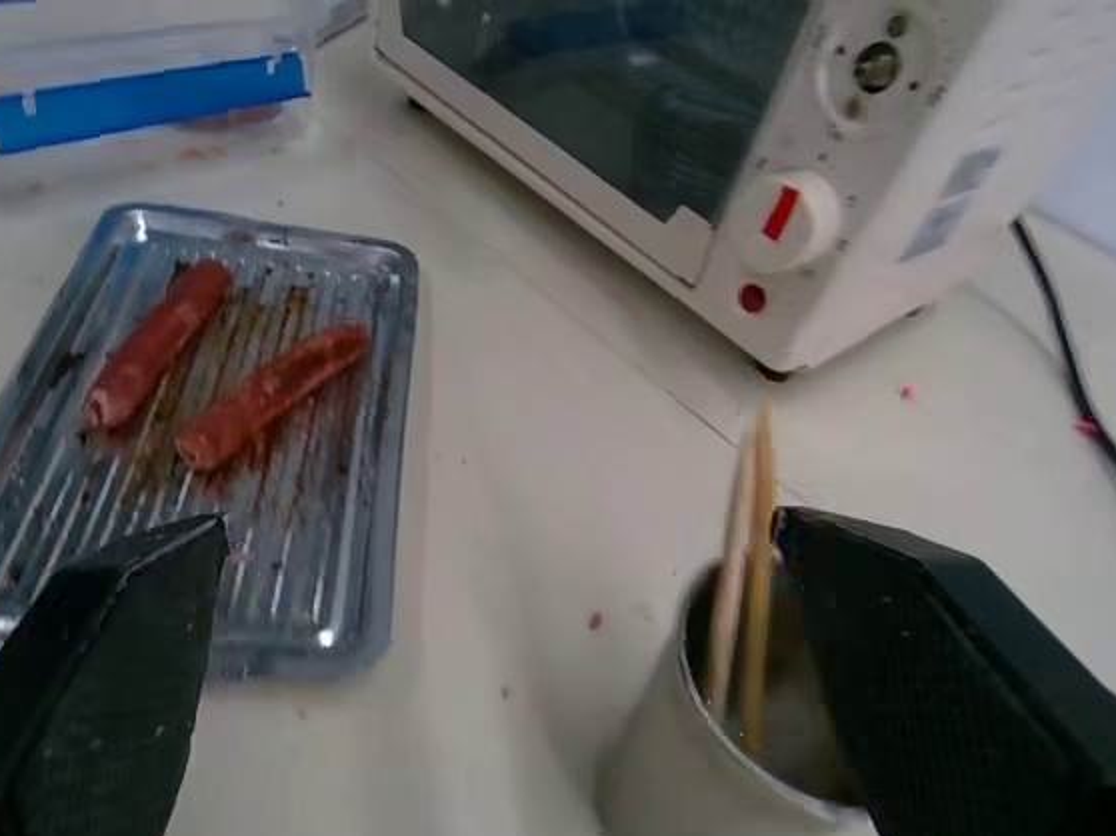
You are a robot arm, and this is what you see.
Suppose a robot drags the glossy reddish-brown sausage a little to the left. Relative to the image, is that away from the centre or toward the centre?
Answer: away from the centre
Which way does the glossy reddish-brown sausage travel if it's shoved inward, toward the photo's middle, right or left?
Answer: right
